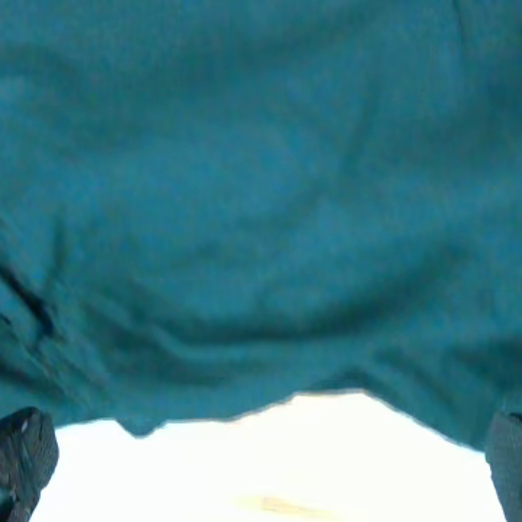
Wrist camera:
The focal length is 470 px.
Fingertips: closer than 100mm to the cloth @ [183, 209]?
nope
